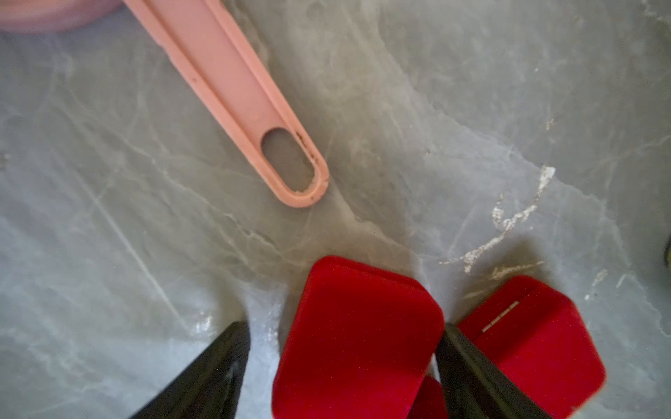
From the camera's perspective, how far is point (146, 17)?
0.069m

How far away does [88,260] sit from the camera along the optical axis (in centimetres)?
8.3

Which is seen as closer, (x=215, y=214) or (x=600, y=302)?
(x=215, y=214)

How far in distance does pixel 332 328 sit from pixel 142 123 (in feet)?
0.300

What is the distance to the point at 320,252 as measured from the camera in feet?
0.321

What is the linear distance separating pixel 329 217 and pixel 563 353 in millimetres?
119

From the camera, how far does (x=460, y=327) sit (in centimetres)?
11.4

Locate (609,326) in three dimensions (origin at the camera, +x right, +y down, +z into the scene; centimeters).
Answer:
(16.1, 6.9, 13.9)

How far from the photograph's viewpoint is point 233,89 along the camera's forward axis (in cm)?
7.6

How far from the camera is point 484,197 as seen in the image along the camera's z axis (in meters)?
0.107

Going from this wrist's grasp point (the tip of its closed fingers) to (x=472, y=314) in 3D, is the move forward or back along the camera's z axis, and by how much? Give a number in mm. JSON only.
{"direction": "forward", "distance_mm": 19}

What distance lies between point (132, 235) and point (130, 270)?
1.3cm

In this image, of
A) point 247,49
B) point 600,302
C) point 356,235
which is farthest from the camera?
point 600,302

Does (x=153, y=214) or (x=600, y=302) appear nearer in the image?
(x=153, y=214)

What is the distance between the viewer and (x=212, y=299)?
9.4 centimetres

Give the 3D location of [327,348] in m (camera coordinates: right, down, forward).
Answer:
(-0.003, 0.048, 0.082)

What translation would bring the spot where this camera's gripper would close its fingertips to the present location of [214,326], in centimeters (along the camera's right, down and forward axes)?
(-5.0, -0.3, 0.1)

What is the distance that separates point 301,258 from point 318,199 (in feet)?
0.084

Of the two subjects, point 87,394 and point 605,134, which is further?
point 605,134

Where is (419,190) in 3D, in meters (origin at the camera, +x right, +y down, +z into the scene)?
(0.035, -0.005, 0.101)

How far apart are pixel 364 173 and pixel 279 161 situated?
3.4cm

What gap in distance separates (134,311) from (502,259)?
0.161 metres

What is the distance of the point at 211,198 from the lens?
86 mm

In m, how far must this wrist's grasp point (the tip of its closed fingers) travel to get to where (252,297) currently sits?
0.038

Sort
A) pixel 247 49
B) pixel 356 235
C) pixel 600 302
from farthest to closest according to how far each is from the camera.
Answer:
pixel 600 302 > pixel 356 235 > pixel 247 49

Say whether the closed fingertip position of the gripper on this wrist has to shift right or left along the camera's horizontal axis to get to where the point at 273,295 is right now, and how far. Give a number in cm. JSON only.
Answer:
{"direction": "left", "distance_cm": 2.7}

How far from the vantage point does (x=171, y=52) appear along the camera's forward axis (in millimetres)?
71
